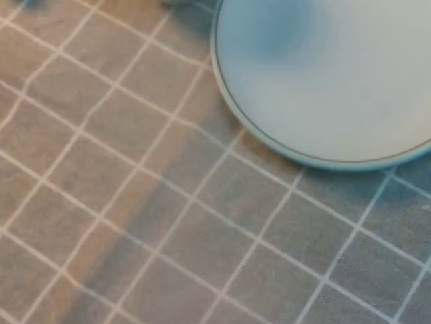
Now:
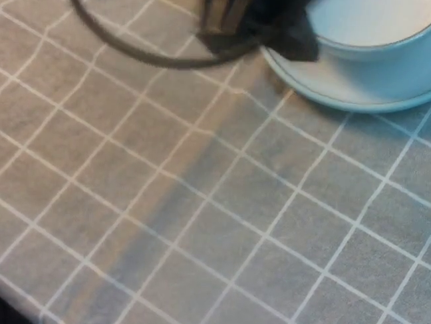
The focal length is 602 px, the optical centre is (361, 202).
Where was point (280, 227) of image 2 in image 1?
[238, 284]
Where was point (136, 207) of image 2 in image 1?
[74, 262]
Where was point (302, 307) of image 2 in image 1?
out of view
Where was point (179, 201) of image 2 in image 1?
[124, 254]
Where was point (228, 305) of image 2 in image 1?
out of view
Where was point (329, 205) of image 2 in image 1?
[293, 257]
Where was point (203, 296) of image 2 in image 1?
out of view
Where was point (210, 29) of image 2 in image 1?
moved
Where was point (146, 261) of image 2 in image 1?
out of view
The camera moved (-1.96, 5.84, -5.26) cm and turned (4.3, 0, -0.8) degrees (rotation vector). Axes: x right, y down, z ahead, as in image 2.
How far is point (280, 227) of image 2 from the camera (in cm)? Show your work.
Match in image 1: (238, 284)
Lens distortion: small
Without the rotation = (238, 284) rotated by (-4.3, 0, 0.8) degrees = (235, 329)
Disparity in y = 329 - 227 = 102 px
Pixels from centre = 329 - 202 = 127 px
Depth = (focal length * move down - pixels from centre * move ahead) / disparity = (602 * 5.84 - 127 * (-5.26)) / 102 = (3515.68 - (-668.02)) / 102 = 4183.7 / 102 = 41.0 cm
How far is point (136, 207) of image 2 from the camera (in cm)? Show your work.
Match in image 1: (74, 262)
Lens distortion: small
Without the rotation = (74, 262) rotated by (-4.3, 0, 0.8) degrees = (70, 304)
Disparity in y = 304 - 207 = 97 px
Pixels from centre = 304 - 202 = 102 px
Depth = (focal length * move down - pixels from centre * move ahead) / disparity = (602 * 5.84 - 102 * (-5.26)) / 97 = (3515.68 - (-536.52)) / 97 = 4052.2 / 97 = 41.8 cm
